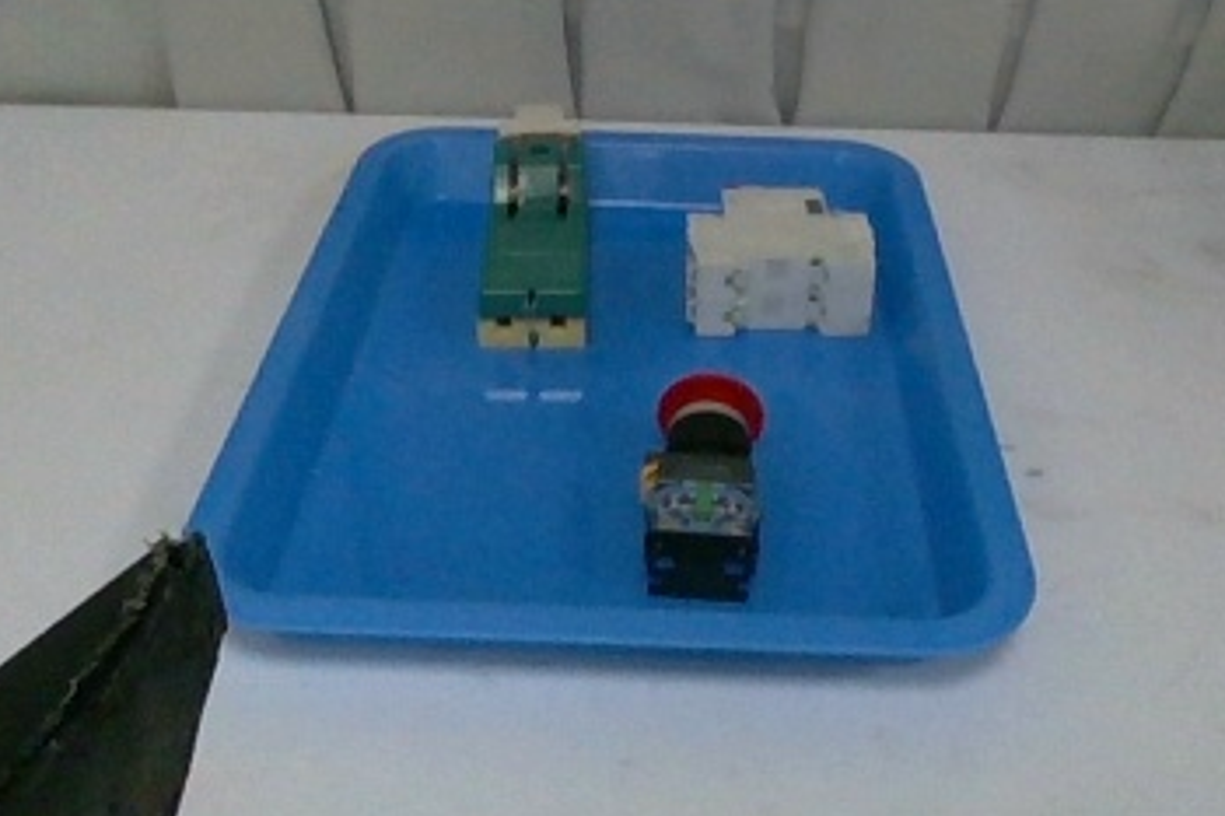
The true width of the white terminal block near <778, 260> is 3 in.
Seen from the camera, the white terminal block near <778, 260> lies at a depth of 23 in.
